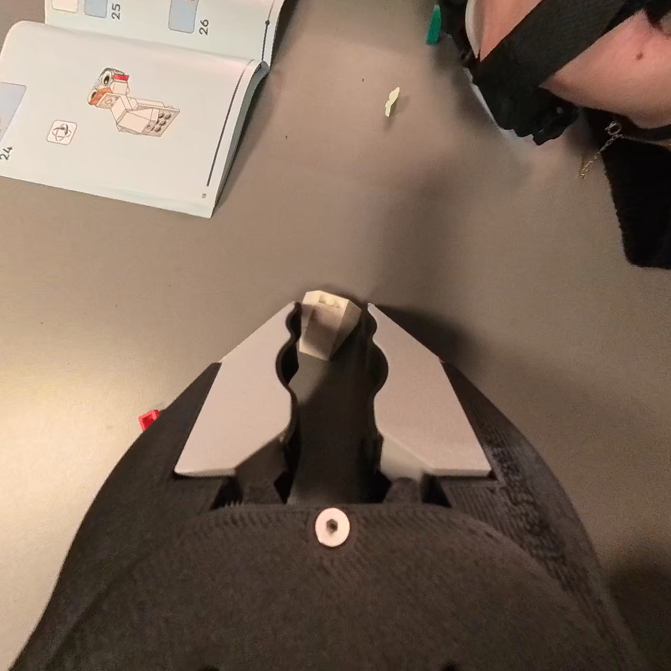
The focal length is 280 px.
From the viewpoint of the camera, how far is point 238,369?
0.091 metres

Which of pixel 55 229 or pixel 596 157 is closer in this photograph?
pixel 55 229

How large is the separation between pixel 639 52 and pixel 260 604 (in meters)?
0.182

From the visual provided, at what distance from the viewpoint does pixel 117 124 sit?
179 millimetres

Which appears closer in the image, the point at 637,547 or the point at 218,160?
the point at 637,547

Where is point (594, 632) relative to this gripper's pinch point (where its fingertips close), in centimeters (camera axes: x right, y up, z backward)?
(3.8, -5.9, 11.0)

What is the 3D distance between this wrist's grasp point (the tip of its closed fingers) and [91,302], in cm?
13.4

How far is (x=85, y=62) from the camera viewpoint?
0.187m

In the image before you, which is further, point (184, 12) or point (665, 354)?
point (184, 12)

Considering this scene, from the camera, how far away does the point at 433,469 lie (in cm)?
6.4

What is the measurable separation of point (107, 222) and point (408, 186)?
183mm

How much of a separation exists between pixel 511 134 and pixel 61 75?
302mm

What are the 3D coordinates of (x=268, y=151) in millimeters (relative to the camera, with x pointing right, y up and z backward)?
(-44, 120, -183)

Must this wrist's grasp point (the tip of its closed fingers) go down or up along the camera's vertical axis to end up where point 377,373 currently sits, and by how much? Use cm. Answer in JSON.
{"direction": "down", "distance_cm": 2.9}

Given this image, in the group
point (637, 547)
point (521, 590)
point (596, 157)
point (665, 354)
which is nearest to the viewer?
point (521, 590)

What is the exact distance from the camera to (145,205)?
0.171 metres

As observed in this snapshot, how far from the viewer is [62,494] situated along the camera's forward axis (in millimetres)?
129

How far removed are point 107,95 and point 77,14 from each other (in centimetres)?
8.8

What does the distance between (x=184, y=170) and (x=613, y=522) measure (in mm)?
291

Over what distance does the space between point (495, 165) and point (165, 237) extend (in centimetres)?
21.1

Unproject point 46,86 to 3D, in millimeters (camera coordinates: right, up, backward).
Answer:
(-190, 164, -185)

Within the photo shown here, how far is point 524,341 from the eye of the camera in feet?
0.499

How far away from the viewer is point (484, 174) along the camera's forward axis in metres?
0.181

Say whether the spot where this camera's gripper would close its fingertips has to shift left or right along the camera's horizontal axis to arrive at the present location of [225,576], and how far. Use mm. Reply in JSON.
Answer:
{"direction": "left", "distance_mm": 17}

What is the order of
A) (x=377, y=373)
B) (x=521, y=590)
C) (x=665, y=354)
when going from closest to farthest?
1. (x=521, y=590)
2. (x=377, y=373)
3. (x=665, y=354)

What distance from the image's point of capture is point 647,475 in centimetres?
13.5

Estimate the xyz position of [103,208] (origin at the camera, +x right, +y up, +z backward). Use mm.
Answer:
(-140, 76, -169)
